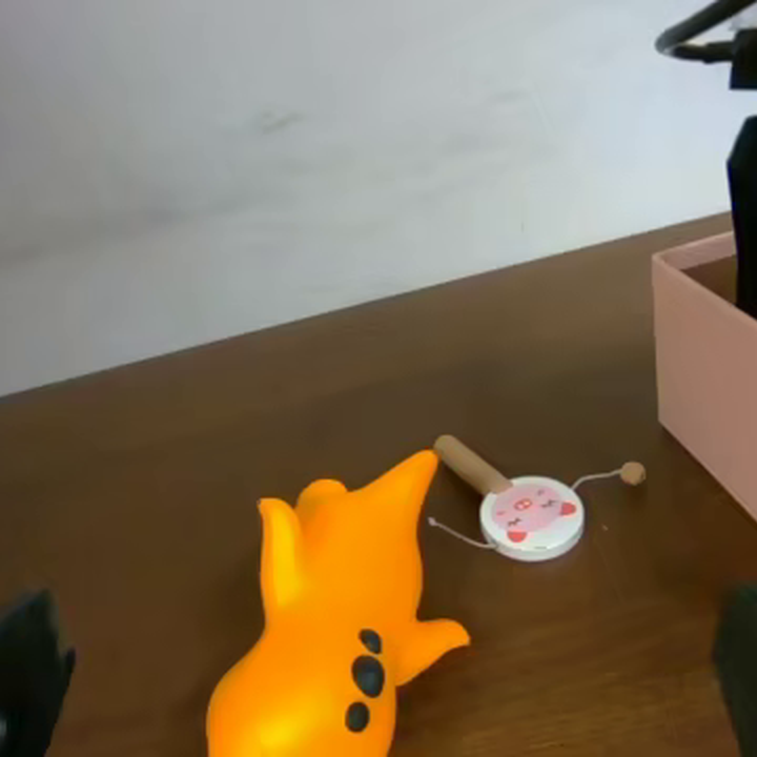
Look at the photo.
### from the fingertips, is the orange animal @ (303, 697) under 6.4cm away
No

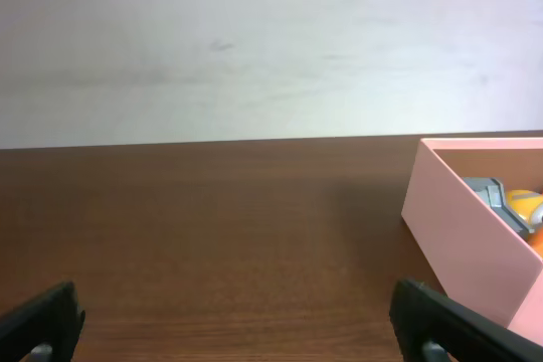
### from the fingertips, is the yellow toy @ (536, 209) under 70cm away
Yes

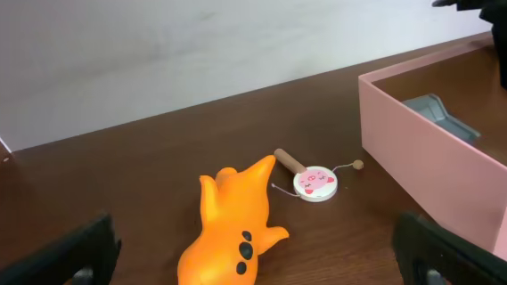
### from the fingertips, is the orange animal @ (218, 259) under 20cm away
Yes

